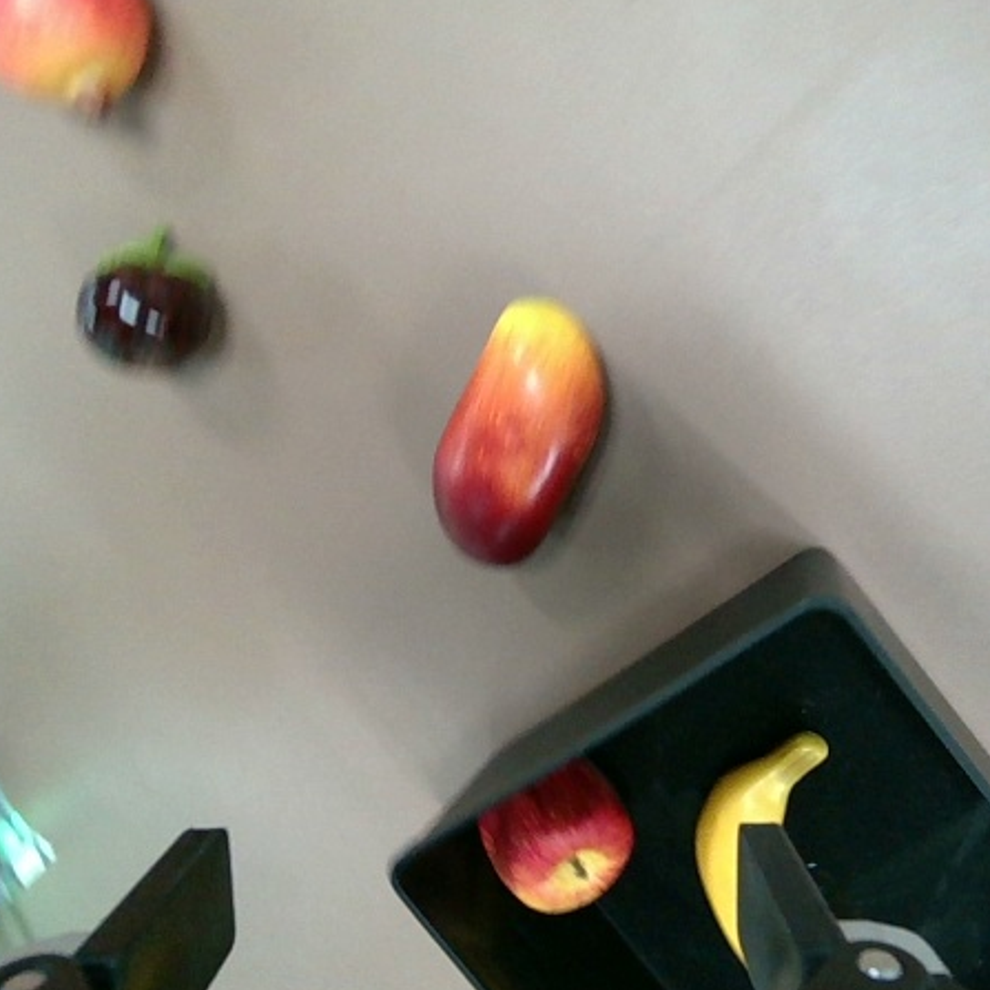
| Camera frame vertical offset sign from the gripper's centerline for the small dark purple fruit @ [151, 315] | up |
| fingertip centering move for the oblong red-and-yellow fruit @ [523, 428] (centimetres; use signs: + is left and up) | (-0.2, 8.3) |
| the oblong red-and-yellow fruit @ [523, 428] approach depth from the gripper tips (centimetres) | 20.5 |
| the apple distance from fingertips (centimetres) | 25.7 |
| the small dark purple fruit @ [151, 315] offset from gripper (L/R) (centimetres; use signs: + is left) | 18.0 |
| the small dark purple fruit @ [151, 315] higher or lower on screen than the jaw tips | higher |
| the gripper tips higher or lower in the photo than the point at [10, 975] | higher |
